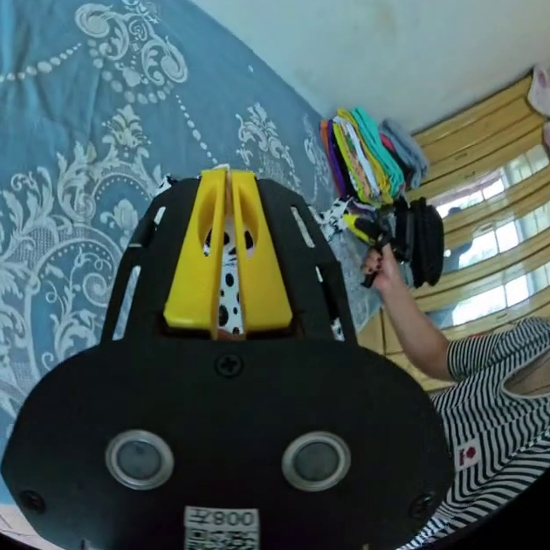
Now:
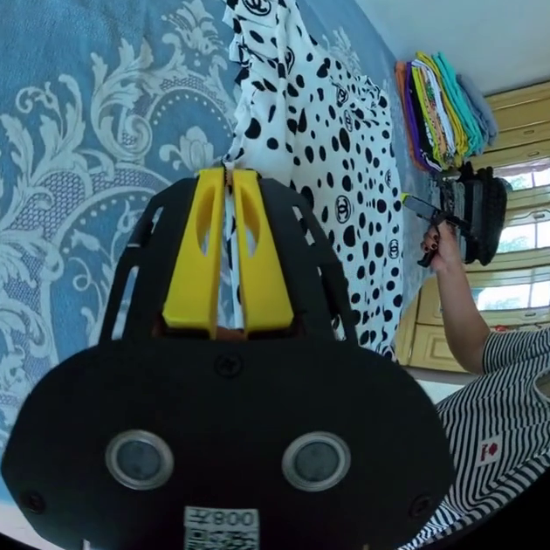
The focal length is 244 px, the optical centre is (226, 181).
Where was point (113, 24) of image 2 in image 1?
[69, 130]
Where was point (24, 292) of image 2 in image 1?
[14, 300]
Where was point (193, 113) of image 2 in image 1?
[123, 190]
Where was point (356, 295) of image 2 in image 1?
hidden
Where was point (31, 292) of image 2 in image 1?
[19, 301]
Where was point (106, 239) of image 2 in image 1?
[66, 270]
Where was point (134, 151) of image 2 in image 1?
[84, 216]
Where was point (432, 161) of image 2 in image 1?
[361, 203]
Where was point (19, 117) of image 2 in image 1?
[13, 192]
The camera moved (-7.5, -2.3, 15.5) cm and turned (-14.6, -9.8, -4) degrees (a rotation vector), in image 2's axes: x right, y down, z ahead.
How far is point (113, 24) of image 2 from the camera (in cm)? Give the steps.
In image 1: (69, 130)
Lens distortion: too large to triangulate
Depth ≈ 23.6 cm
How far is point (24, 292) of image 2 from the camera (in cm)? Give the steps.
In image 1: (14, 300)
Lens distortion: too large to triangulate
Depth ≈ 15.8 cm
